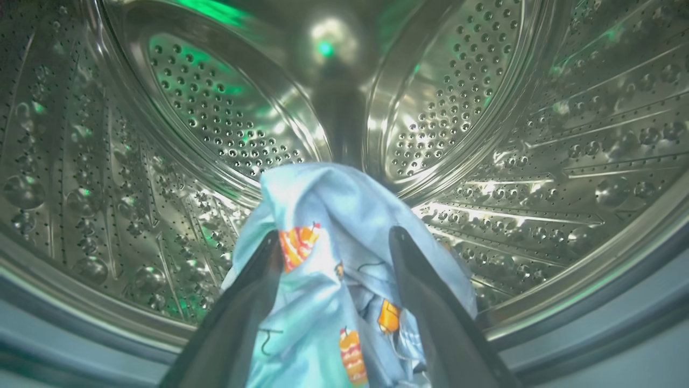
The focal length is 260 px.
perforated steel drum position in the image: (538, 134)
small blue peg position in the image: can't see any small blue peg
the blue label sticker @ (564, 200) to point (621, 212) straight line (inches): not in frame
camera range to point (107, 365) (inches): 5
